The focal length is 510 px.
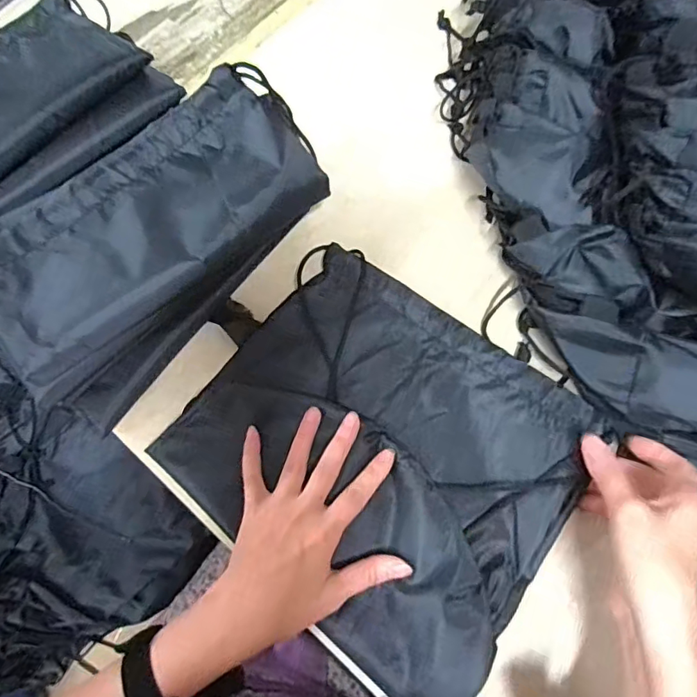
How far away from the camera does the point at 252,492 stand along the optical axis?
387 millimetres

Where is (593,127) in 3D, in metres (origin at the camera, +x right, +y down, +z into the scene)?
(0.202, -0.186, 0.451)

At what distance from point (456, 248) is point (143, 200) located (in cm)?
28.5

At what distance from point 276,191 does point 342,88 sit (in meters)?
0.231

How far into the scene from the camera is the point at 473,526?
1.347ft

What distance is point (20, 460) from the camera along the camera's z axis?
75.2 cm

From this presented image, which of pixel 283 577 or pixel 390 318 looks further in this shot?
pixel 390 318

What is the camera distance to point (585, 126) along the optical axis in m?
0.451

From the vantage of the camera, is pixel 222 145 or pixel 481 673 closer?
pixel 481 673

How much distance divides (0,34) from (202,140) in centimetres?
22.6

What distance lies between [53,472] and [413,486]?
62.1 cm

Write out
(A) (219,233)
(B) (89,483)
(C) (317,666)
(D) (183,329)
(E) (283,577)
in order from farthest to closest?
(B) (89,483) → (C) (317,666) → (D) (183,329) → (A) (219,233) → (E) (283,577)

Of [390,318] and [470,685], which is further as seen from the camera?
[390,318]

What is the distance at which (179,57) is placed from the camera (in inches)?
21.78

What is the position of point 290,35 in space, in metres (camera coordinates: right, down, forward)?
(-0.068, -0.361, 0.573)

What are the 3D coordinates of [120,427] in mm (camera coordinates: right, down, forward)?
(-191, 65, 412)

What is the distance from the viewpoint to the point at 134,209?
1.226ft

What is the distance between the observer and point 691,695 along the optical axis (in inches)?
12.13

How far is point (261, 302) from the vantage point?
0.457 metres

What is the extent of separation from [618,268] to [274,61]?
41.3cm

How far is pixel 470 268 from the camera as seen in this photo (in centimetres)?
48.8

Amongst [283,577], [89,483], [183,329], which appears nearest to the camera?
[283,577]

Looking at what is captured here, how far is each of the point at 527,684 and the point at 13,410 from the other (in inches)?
30.16
